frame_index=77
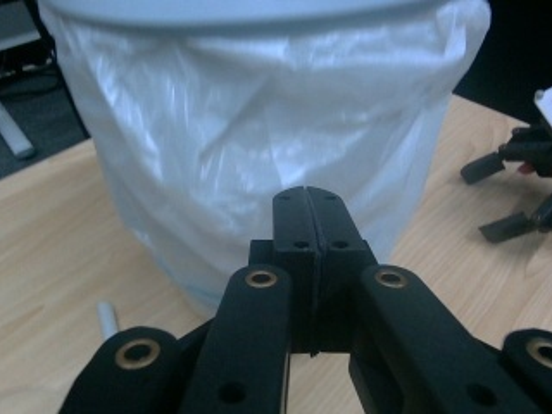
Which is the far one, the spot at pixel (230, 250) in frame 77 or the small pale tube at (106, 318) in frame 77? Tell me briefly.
I think the small pale tube at (106, 318) in frame 77.
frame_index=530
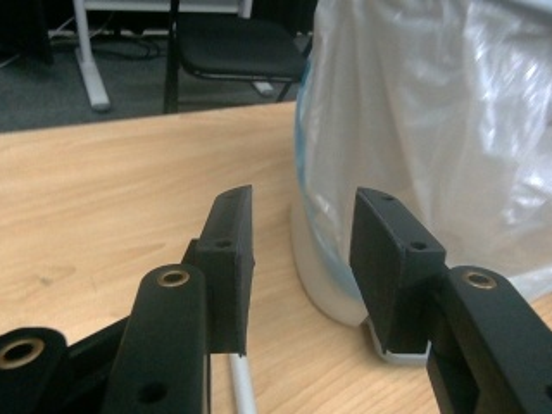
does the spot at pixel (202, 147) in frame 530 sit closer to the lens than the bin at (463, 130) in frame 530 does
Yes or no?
No.
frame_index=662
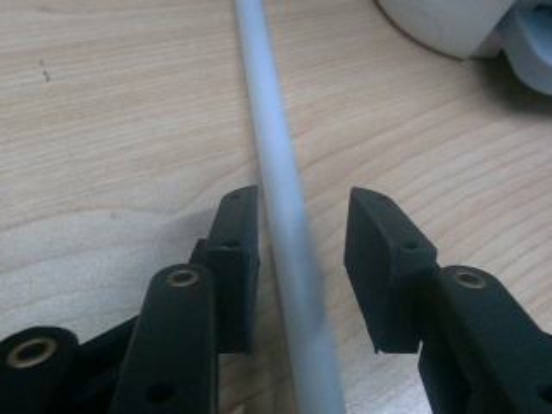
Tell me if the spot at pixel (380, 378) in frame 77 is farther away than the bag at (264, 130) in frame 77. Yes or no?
No.
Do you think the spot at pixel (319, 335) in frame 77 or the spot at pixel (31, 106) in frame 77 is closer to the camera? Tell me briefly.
Closer: the spot at pixel (319, 335) in frame 77
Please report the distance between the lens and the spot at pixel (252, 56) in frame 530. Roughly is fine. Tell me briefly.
I'd say 104 centimeters.
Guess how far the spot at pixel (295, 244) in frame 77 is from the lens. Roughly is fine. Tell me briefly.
Looks like 8 centimeters.
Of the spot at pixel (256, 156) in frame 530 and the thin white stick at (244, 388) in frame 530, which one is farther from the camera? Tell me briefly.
That would be the spot at pixel (256, 156) in frame 530.
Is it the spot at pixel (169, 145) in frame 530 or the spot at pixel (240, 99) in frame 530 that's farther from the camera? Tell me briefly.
It would be the spot at pixel (240, 99) in frame 530.
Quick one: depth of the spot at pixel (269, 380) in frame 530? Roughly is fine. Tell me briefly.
The depth is 26 centimeters.
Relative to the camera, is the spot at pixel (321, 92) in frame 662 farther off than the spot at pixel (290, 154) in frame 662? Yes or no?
Yes.
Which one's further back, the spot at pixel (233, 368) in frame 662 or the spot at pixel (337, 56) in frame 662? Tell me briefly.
Looks like the spot at pixel (337, 56) in frame 662.
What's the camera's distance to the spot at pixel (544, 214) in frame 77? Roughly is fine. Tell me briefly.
32 centimeters or so.
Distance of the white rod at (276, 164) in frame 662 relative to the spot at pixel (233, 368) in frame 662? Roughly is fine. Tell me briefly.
roughly 6 centimeters
